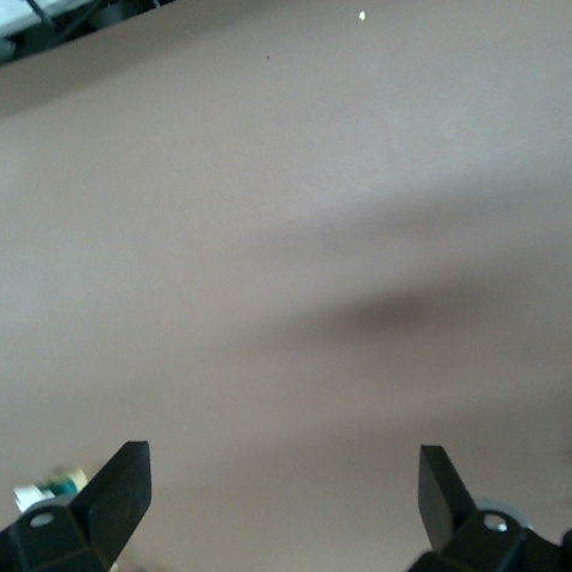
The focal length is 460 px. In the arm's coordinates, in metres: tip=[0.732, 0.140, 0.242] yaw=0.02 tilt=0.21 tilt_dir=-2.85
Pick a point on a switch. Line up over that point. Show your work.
Switch: at (49, 487)
Going straight down, the gripper lands at: (362, 309)
Offset right in the picture ~ -0.313 m
Offset up in the picture ~ -0.190 m
Picture right, in the arm's axes = (cos(yaw), sin(yaw)) = (cos(0.02), sin(0.02)) = (1.000, 0.020)
Picture up, in the arm's axes = (-sin(yaw), cos(yaw)) = (-0.020, 1.000)
Move = offset right * picture right + offset up * picture up = -0.313 * (1.000, 0.020) + (-0.190) * (-0.020, 1.000) = (-0.309, -0.196) m
Goal = tip + move = (0.732, 0.140) + (-0.309, -0.196) = (0.423, -0.056) m
Distance to move = sqrt((-0.309)**2 + (-0.196)**2) = 0.366 m
Lined up to begin with (within 0.02 m)? 0.366 >= 0.02, so no
